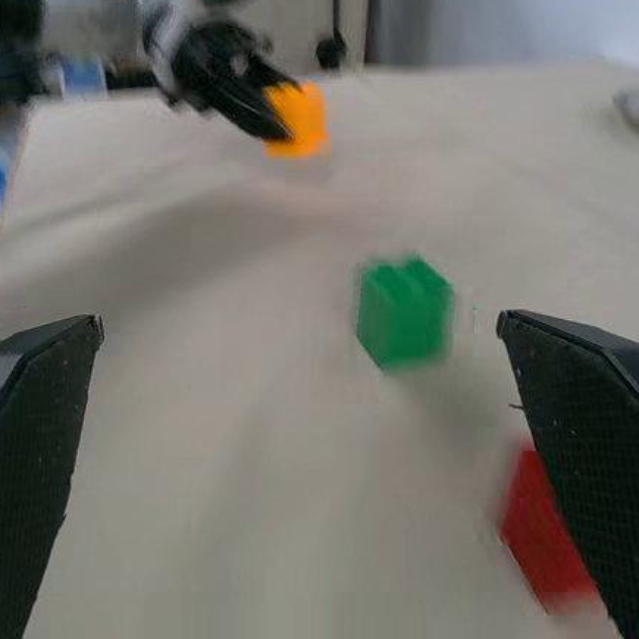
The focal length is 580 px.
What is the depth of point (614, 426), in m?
0.07
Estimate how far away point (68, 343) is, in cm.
8.8
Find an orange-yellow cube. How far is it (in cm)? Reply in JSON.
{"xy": [295, 116], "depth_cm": 39.9}
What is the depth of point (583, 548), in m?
0.08
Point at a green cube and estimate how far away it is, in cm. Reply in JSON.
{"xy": [406, 310], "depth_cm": 24.9}
